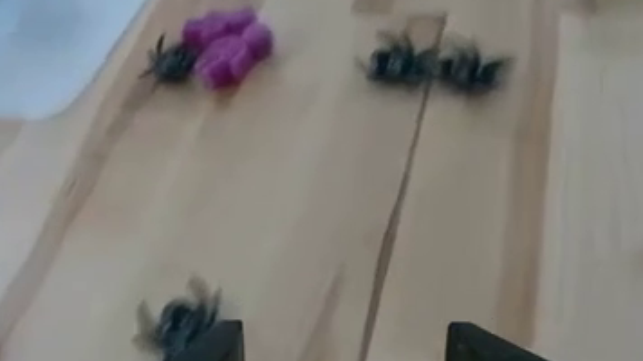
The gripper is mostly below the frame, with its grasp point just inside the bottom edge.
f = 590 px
depth at the small black spider near <170, 60> (millimetres)	259
the small black spider near <170, 60> L/R of the fingertips	left
